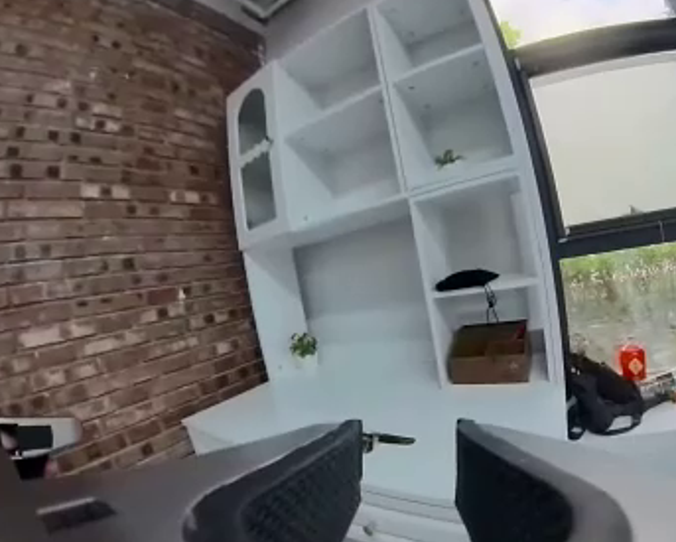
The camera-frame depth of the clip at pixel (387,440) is 20 in.
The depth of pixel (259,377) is 48 in.
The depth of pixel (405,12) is 29 in.
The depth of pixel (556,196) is 37 in.
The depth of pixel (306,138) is 39 in.
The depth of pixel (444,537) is 13 in.
